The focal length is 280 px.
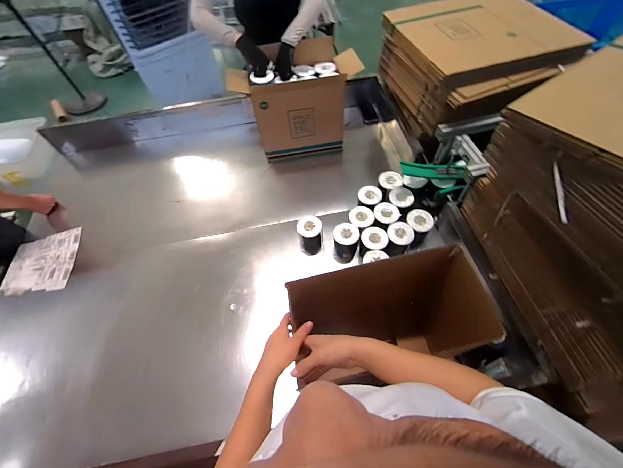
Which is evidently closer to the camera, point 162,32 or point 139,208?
point 139,208

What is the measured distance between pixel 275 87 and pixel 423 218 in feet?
2.490

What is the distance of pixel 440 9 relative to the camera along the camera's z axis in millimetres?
1088

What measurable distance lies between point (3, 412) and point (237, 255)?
859mm

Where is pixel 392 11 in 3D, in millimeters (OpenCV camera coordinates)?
(323, -889, 1115)

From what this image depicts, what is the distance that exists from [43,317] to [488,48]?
1.857 m

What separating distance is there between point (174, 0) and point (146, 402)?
2543 mm

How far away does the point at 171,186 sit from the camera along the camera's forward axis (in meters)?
1.340

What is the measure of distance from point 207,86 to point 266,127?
1.574 meters

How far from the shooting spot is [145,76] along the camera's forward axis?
2.202 meters

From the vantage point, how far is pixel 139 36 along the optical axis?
6.688ft

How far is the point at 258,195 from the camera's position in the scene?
1341mm

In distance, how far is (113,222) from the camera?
131.2 cm

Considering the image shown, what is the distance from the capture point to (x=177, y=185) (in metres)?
1.350

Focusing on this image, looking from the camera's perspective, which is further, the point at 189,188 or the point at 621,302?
the point at 189,188

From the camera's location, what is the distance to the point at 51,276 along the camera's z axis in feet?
3.607

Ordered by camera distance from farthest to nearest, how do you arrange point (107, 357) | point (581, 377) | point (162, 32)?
point (162, 32)
point (107, 357)
point (581, 377)

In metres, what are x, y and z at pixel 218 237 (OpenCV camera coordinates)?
(-0.394, 0.014, 1.186)

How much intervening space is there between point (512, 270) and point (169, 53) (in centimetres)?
262.8

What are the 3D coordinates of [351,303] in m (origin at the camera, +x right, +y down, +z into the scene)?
(0.147, 0.253, 1.022)

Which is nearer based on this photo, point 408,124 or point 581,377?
point 581,377

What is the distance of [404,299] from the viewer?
2.964 feet

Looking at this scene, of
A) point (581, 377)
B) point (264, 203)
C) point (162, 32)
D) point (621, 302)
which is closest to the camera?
point (621, 302)
